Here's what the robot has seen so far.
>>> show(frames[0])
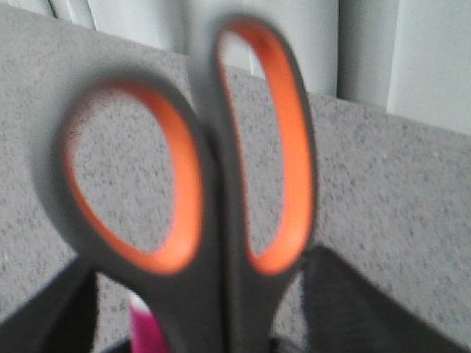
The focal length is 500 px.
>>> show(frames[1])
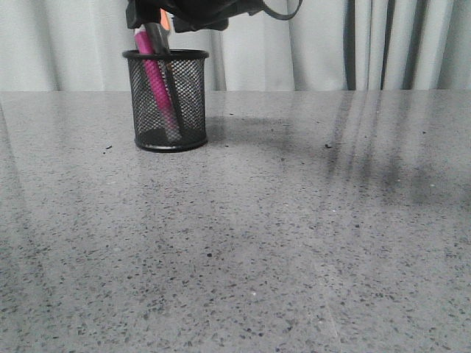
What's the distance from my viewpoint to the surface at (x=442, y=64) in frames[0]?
314 millimeters

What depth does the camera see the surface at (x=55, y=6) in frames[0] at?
532 millimeters

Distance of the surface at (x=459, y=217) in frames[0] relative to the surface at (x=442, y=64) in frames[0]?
96 millimeters

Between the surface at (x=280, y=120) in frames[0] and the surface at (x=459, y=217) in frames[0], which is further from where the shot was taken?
the surface at (x=459, y=217) in frames[0]

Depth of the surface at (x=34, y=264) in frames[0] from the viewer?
290 millimeters

